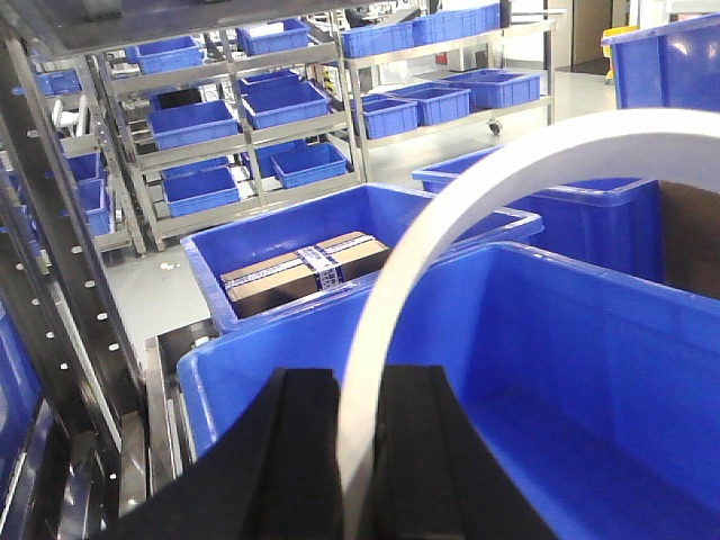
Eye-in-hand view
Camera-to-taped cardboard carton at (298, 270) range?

87.4 cm or so.

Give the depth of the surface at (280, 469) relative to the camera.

Approximately 8.1 cm.

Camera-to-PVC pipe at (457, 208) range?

It's 10.8 cm away.

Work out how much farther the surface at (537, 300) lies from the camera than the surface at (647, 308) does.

Estimated 11.5 cm.

